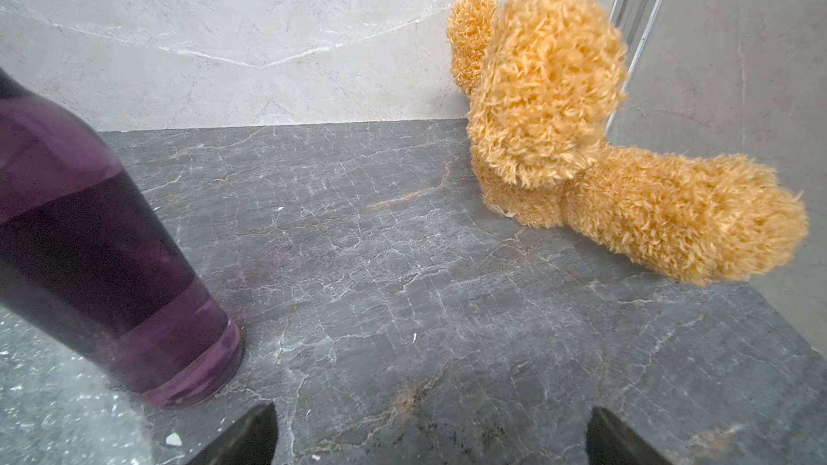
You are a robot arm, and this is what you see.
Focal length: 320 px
To slide the teddy bear to the horizontal centre of the photo, which way should it move, right or left?
Left.
From the camera's view, does putting your hand on the left side of the bottle at (99,278) and pushing move the bottle at (99,278) toward the teddy bear?
Yes.
In a left-to-right scan of the image, is the bottle at (99,278) met after or before the midpoint?
Before.
